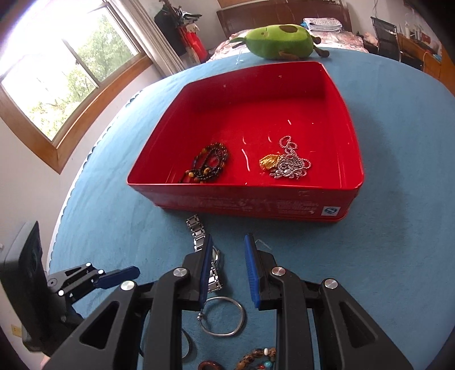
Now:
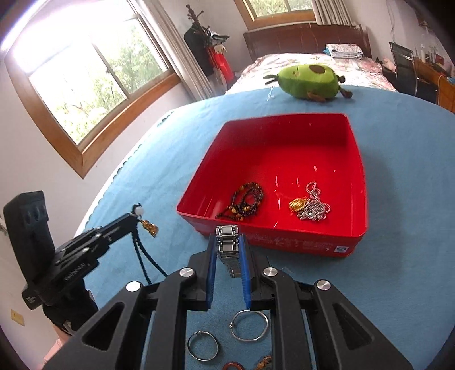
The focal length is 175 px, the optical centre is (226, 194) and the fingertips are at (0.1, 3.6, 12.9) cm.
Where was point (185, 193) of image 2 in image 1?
[136, 163]
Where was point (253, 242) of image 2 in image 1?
[215, 210]
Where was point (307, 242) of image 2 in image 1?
[283, 204]
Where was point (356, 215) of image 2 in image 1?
[345, 165]
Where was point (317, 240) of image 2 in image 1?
[296, 199]
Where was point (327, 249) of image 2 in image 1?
[311, 212]
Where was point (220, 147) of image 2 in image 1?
[178, 111]
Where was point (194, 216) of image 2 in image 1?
[146, 185]
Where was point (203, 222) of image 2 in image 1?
[157, 191]
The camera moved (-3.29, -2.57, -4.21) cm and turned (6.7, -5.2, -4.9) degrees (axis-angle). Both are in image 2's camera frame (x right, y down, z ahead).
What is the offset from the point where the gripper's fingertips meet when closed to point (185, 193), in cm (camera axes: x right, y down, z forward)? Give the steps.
Same point in image 1: (136, 163)
Lens distortion: too large to triangulate
Estimated depth ≈ 26.2 cm
Right of the camera ≈ -6.3 cm
Down from the camera ≈ -0.1 cm
From the fingertips = (right, down, depth) - fingertips = (-6.3, -0.1, 26.2) - (0.1, 3.6, 12.9) = (-6.4, -3.7, 13.3) cm
Between the fingers? no
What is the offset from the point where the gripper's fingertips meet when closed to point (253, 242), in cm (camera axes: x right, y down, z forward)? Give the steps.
Same point in image 1: (215, 210)
Lens distortion: small
Corrected for the turn = (215, 210) rotated by (-6.7, 5.2, 4.9) degrees = (229, 231)
Shift in x = 229 - 253 = -24 px
Pixels from centre = 229 - 226 = 3 px
Depth = (focal length * move right - pixels from centre * move ahead) / shift = (175 * (-3.29) - 3 * (-4.21)) / (-24) = (-575.75 - (-12.63)) / (-24) = -563.12 / (-24) = 23.5 cm
Right of the camera ≈ 3.7 cm
Down from the camera ≈ 6.8 cm
From the fingertips = (right, down, depth) - fingertips = (3.7, 6.8, 23.5) - (0.1, 3.6, 12.9) = (3.6, 3.2, 10.6) cm
Between the fingers? no
